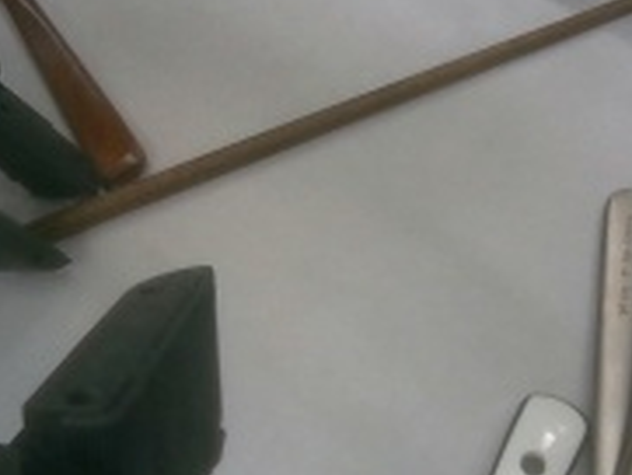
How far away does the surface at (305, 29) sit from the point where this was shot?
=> 0.250 meters
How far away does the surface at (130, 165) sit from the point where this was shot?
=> 0.231 meters
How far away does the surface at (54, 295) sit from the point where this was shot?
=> 0.224 meters
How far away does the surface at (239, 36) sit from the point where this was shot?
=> 0.254 meters
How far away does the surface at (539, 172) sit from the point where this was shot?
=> 0.213 meters
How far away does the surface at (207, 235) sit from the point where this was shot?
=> 0.224 meters
